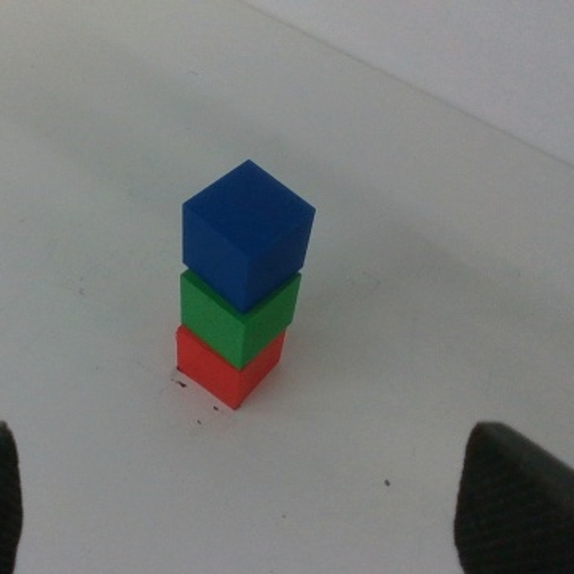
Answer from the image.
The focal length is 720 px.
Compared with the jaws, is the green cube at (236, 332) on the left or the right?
right
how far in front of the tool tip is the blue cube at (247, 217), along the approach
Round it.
25 cm
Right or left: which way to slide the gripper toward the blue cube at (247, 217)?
right
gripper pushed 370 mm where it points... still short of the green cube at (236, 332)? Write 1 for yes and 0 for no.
0
